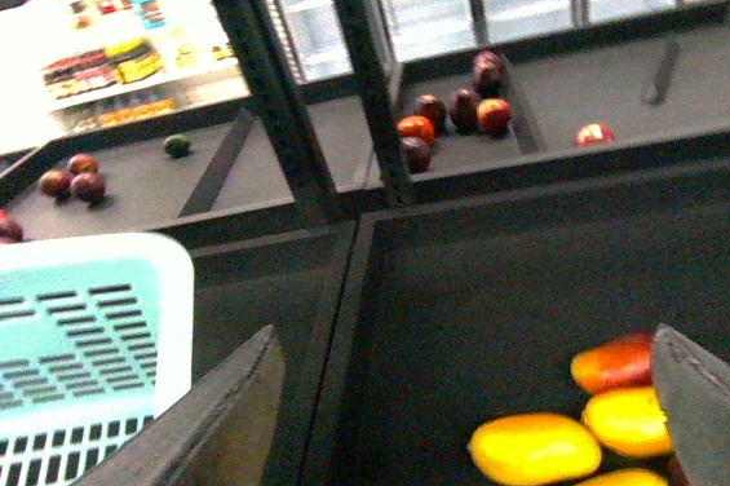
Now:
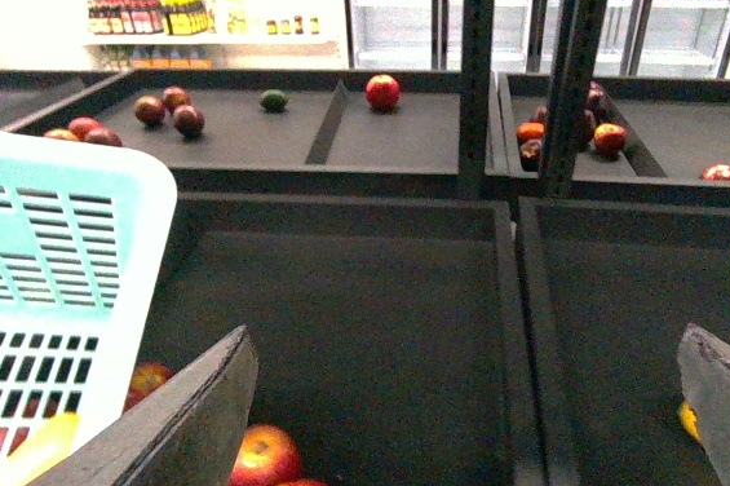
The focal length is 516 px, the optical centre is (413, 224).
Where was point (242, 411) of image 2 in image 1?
on the gripper
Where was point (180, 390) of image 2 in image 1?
on the gripper
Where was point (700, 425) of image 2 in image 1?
on the gripper
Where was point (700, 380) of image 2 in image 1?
on the gripper
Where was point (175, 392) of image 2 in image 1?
on the gripper
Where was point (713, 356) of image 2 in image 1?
on the gripper
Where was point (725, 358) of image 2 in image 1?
on the gripper
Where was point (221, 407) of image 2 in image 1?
on the gripper
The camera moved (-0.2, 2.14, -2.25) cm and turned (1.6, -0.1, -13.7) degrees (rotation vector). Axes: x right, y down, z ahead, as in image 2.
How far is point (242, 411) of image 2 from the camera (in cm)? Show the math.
In image 1: it moves with the camera, so can't triangulate
Depth ≈ 9.2 cm
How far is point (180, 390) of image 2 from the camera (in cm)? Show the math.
In image 1: it moves with the camera, so can't triangulate
Depth ≈ 7.8 cm
